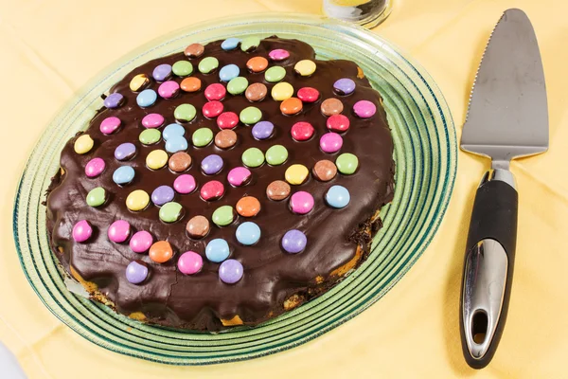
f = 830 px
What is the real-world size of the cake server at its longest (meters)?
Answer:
about 0.260 meters
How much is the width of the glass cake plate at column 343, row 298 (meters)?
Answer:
about 0.318 meters
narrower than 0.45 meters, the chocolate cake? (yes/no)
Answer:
yes
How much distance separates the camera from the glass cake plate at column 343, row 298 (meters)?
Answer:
about 0.542 meters
